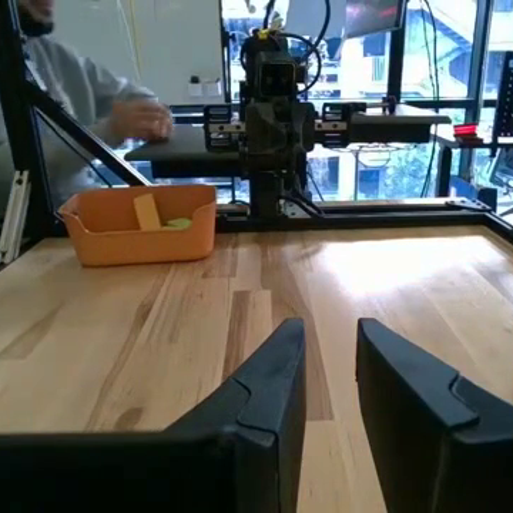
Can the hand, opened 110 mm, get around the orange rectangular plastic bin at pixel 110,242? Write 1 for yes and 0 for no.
0
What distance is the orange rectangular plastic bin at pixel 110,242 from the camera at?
59.8 cm
